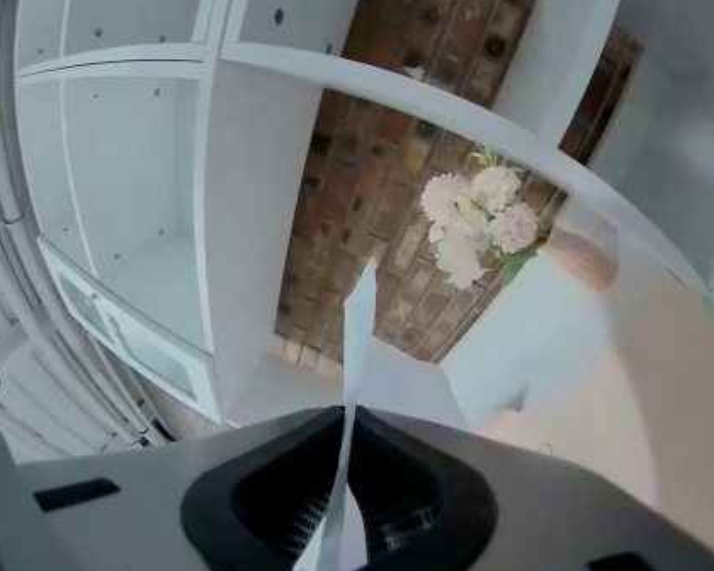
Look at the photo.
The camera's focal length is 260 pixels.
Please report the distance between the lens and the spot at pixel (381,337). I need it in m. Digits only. 0.699
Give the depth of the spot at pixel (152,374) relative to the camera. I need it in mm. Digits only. 531
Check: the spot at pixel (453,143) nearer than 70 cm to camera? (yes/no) Yes
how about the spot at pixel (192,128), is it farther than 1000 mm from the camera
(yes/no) No
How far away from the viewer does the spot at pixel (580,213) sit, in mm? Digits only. 329
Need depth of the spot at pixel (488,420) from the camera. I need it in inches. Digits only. 14.3
